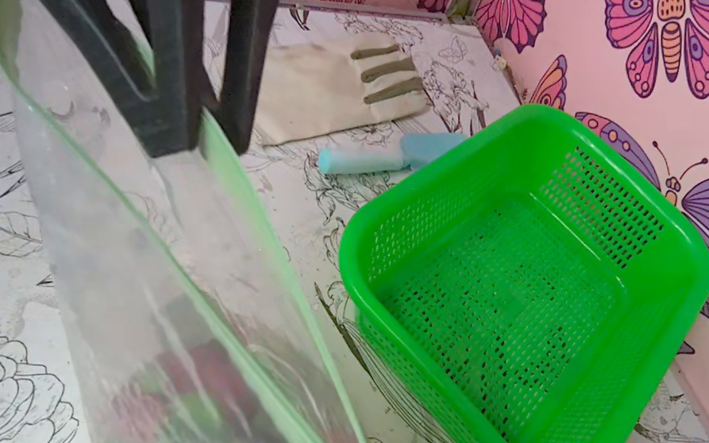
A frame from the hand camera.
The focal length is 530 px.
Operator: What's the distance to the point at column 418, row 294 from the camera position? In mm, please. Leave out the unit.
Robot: 526
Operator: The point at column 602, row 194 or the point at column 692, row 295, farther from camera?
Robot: point at column 602, row 194
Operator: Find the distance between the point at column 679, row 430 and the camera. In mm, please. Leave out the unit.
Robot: 513
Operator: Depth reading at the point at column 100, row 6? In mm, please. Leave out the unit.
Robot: 150
